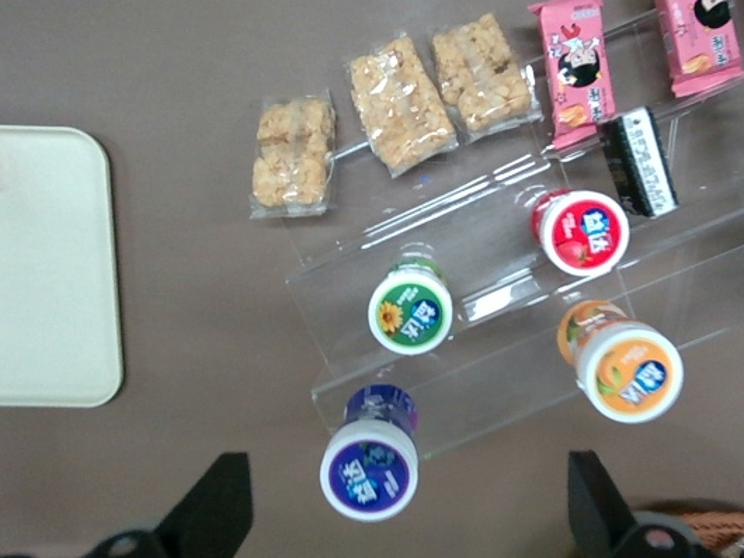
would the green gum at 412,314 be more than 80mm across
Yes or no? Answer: No
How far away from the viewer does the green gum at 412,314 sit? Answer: 353mm
